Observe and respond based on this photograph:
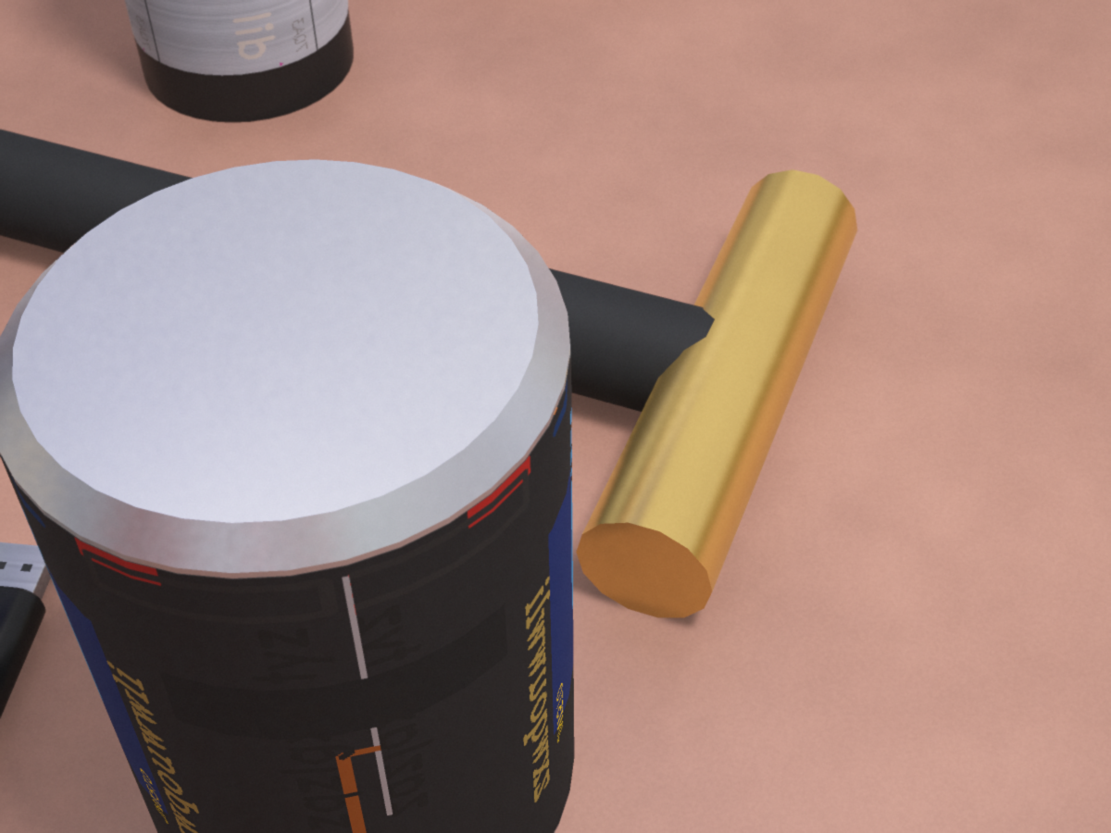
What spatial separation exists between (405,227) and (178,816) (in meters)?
0.094

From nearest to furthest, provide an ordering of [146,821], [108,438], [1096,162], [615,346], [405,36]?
[108,438]
[146,821]
[615,346]
[1096,162]
[405,36]

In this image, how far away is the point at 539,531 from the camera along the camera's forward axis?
0.653 feet

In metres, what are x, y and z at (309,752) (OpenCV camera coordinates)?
(-0.032, 0.044, 0.201)

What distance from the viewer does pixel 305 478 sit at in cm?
17.7

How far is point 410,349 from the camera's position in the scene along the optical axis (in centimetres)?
19.1

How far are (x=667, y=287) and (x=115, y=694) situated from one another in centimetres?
18.8

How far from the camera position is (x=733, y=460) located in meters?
0.294

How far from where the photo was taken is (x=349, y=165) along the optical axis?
21.7 centimetres

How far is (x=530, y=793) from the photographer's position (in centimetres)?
24.0

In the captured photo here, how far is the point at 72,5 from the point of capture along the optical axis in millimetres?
448

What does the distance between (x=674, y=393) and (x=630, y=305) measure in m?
0.026

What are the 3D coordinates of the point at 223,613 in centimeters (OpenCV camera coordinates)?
(-3.9, 2.3, 17.9)

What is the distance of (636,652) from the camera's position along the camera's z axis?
292mm

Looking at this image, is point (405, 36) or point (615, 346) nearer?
point (615, 346)

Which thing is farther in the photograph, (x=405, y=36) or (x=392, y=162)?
(x=405, y=36)

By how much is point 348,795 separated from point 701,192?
215mm
